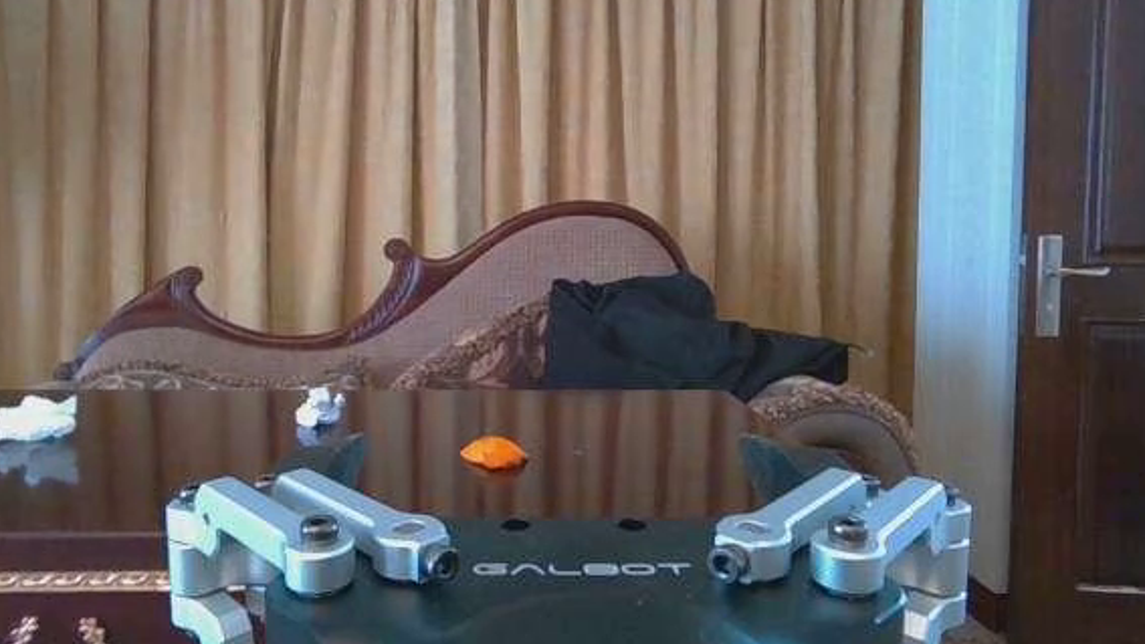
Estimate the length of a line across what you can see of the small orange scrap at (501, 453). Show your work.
Physical size ≈ 5.7 cm
Edge pixels: (461, 453), (526, 453)
Apparent size = 526 − 461 = 65 px
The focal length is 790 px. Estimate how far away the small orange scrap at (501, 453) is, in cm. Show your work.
Distance = focal length × physical size / apparent size = 790 × 5.7 / 65 = 69.3 cm
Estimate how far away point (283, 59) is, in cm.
260.3
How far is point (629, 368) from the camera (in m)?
1.431
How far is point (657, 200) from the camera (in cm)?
270.4
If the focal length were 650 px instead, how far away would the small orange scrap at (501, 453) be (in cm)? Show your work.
Distance = focal length × physical size / apparent size = 650 × 5.7 / 65 = 57.0 cm
